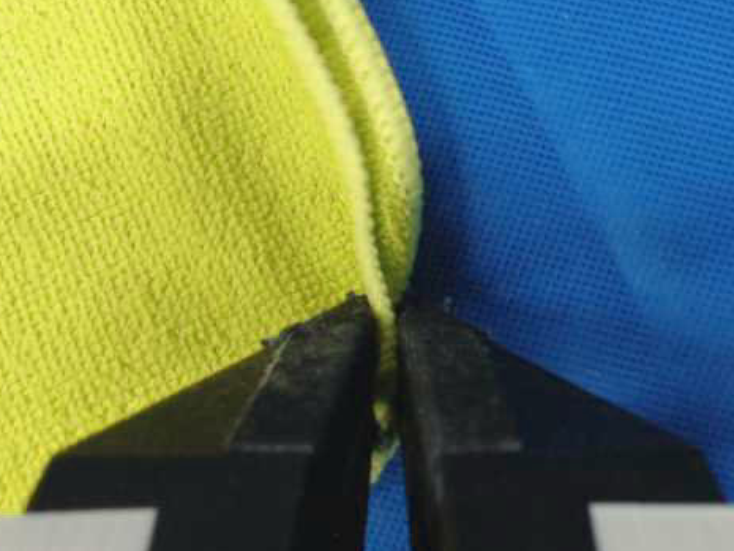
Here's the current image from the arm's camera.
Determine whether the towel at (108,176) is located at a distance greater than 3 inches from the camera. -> Yes.
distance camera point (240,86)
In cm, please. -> The camera is 16.7 centimetres from point (240,86).
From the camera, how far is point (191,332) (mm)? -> Close to 166 millimetres.
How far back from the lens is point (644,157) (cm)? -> Point (644,157) sits about 15.7 centimetres away.
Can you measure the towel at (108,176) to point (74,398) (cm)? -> approx 3.6 centimetres
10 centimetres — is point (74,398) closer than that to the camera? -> No.
